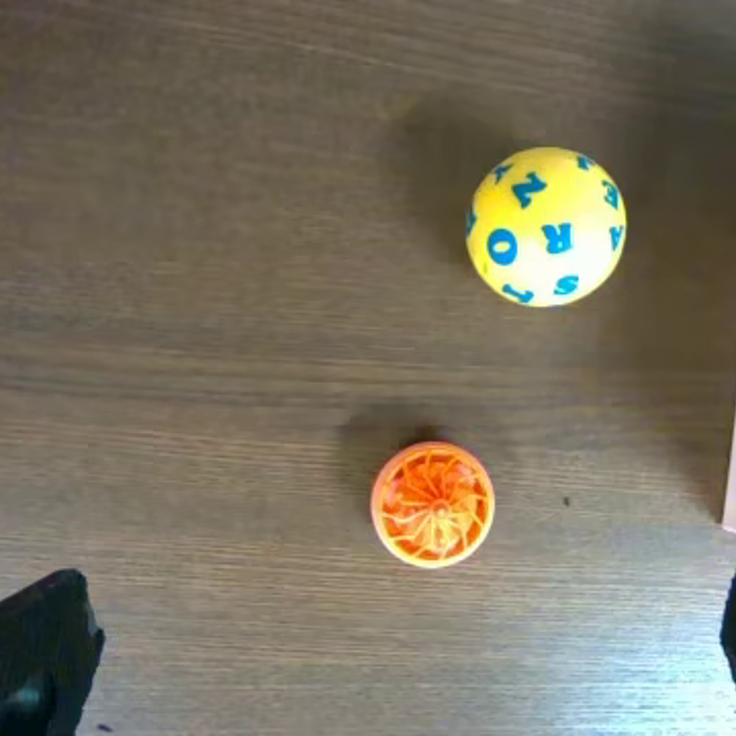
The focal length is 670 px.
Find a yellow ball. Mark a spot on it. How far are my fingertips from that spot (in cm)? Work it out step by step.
Where the fingertips would meet: pixel (410, 604), depth ~ 9.5 cm
Yellow ball: pixel (544, 227), depth ~ 25.2 cm
Ahead = object depth - fingertip depth = 25.2 - 9.5 = 15.7 cm
Right of the fingertips ~ 4.9 cm
Down from the fingertips ~ -8.7 cm
Total distance = sqrt(ahead**2 + right**2 + down**2) = sqrt(15.7**2 + 4.9**2 + (-8.7)**2) = 18.6 cm
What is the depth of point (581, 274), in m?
0.262
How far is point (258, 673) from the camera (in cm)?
28.6
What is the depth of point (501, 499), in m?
0.307
